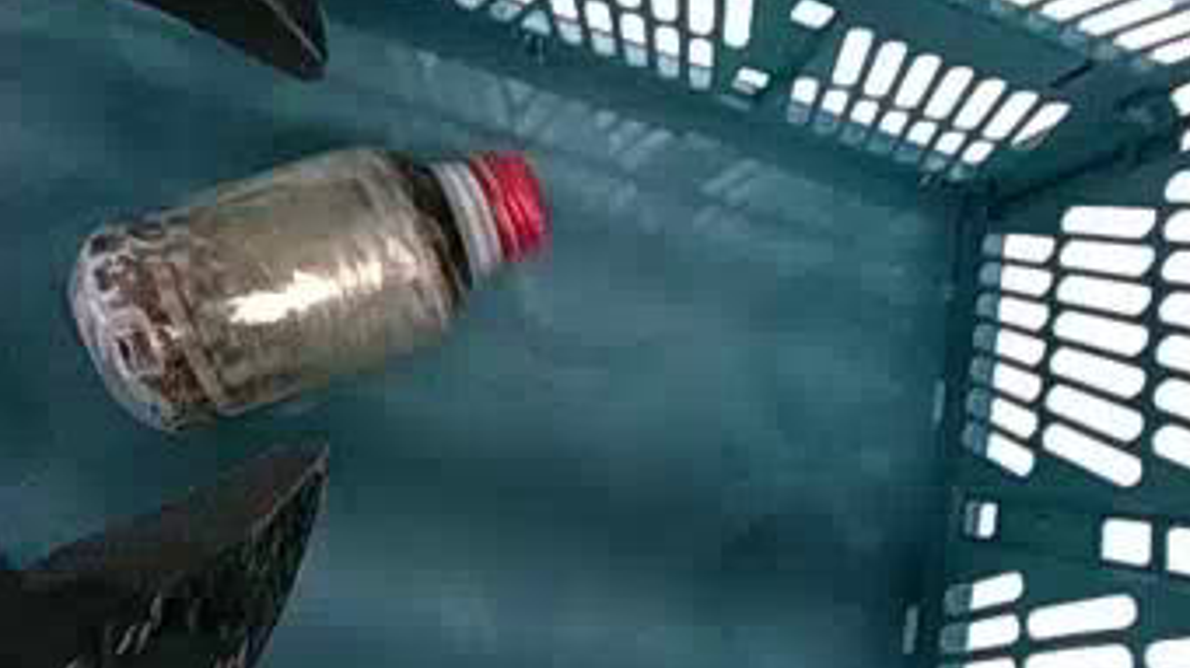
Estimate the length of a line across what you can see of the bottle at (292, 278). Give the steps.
Physical size ≈ 14.0 cm
Edges: (86, 347), (541, 196)
Apparent size = √((541 - 86)² + (347 - 196)²) = 479 px
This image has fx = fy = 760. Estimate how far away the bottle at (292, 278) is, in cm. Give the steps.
Distance = focal length · physical size / apparent size = 760 · 14.0 / 479 = 22.2 cm
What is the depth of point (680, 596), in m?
0.29
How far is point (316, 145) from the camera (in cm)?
29.3
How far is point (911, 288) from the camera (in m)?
0.35
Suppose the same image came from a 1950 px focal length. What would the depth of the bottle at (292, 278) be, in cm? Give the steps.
Distance = focal length · physical size / apparent size = 1950 · 14.0 / 479 = 57.0 cm
